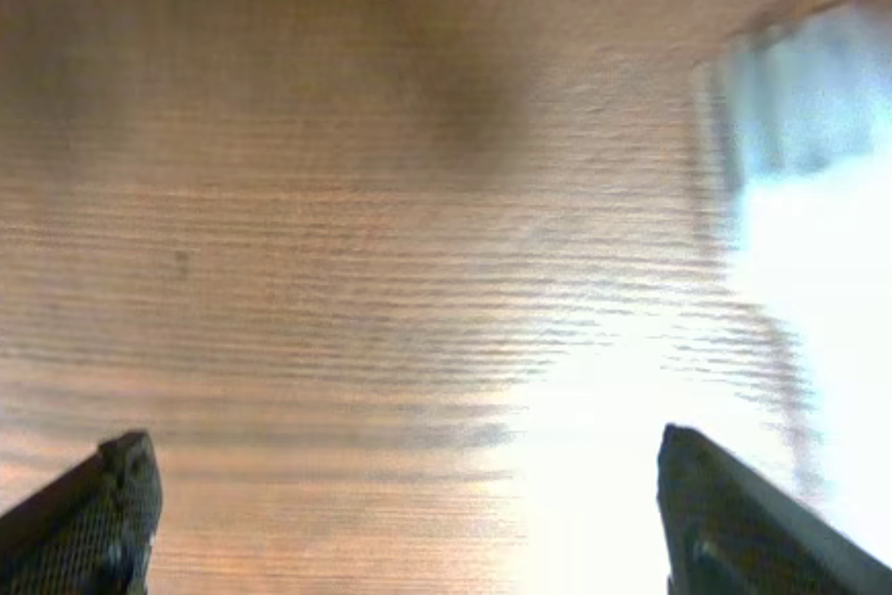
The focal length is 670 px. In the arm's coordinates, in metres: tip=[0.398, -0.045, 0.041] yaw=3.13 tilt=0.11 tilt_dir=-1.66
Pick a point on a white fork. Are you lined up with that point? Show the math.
White fork: at (856, 130)
Spot straight below the gripper: (390, 312)
Error right in the picture ≈ 0.091 m
Error up in the picture ≈ 0.040 m
Picture right, in the arm's axes = (cos(yaw), sin(yaw)) = (cos(3.13), sin(3.13)) = (-1.000, 0.012)
Picture up, in the arm's axes = (-sin(yaw), cos(yaw)) = (-0.012, -1.000)
Move = error right × picture right + error up × picture up = 0.091 × (-1.000, 0.012) + 0.040 × (-0.012, -1.000) = (-0.091, -0.039) m
New position = tip + move = (0.398, -0.045) + (-0.091, -0.039) = (0.307, -0.084) m
Length of the move = √((-0.091)² + (-0.039)²) = 0.099 m
Lined up (within 0.02 m)? 0.099 ≥ 0.02, so no
